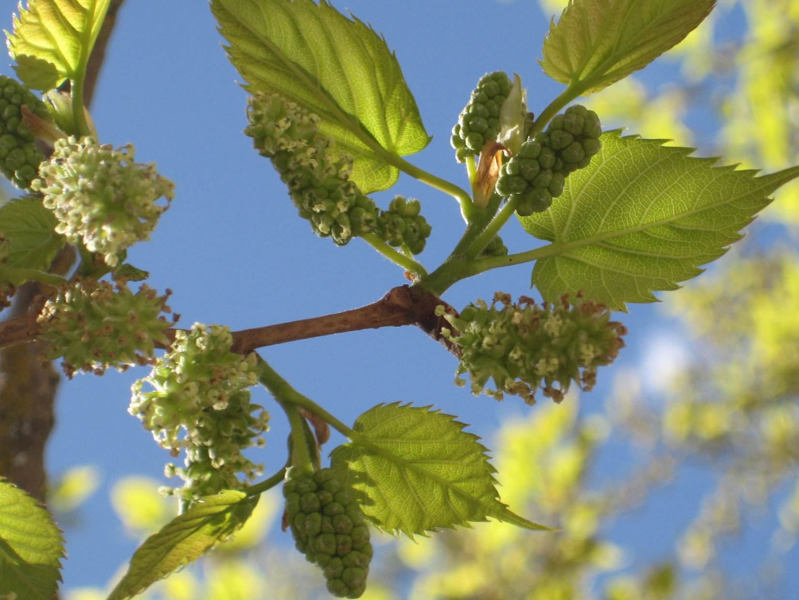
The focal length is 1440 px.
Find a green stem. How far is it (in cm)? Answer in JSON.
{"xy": [427, 178], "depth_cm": 20.6}
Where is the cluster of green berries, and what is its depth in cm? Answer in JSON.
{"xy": [534, 344], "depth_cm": 17.7}
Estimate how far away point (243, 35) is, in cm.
20.3
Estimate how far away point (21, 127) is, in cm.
19.9
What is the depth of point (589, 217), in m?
0.201
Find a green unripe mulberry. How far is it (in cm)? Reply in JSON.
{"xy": [310, 168], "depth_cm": 19.3}
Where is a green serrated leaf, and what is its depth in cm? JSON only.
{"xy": [644, 220], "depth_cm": 19.9}
